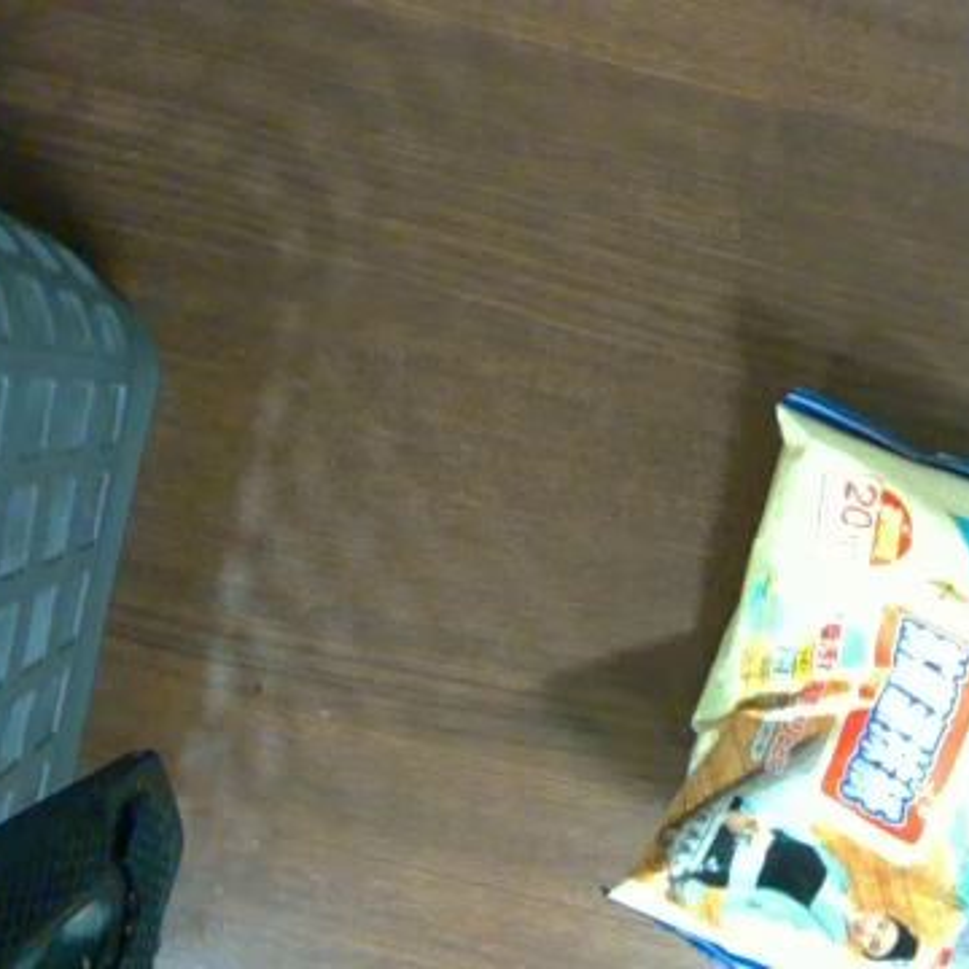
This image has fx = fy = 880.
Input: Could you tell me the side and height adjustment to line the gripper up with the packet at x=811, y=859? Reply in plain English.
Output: 7.1 centimetres right and 18.6 centimetres down, then it's aligned.
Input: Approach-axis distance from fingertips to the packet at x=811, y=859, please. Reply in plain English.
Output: 15.1 centimetres ahead.
